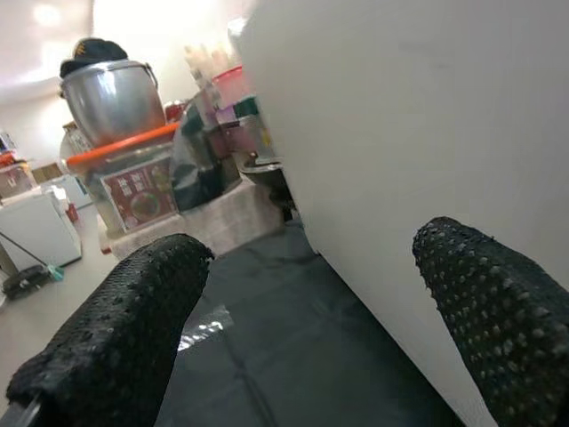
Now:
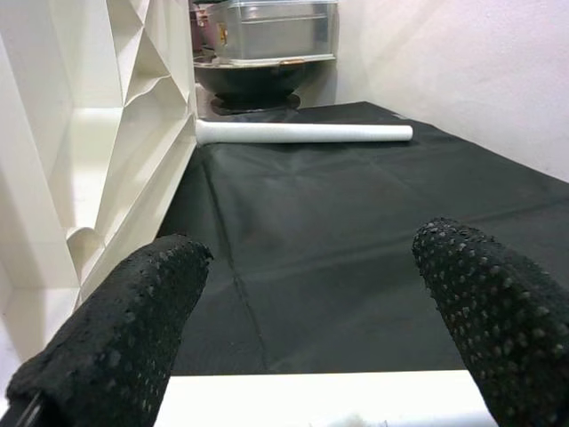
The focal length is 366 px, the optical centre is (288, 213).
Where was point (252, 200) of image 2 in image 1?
hidden
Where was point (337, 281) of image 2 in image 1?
out of view
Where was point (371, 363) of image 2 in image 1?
out of view
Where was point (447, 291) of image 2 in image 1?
on the gripper
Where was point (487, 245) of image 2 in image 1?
on the gripper
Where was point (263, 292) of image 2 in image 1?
out of view
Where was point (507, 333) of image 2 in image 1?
on the gripper
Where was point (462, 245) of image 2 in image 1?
on the gripper
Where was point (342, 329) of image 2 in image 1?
out of view
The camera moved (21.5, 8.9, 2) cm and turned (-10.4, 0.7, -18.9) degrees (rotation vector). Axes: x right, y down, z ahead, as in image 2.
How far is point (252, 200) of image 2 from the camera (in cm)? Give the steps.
Same point in image 1: hidden, so can't triangulate
Estimated depth: about 44.7 cm
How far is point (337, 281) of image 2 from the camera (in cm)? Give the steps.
Same point in image 1: out of view, so can't triangulate
Estimated depth: about 31.0 cm
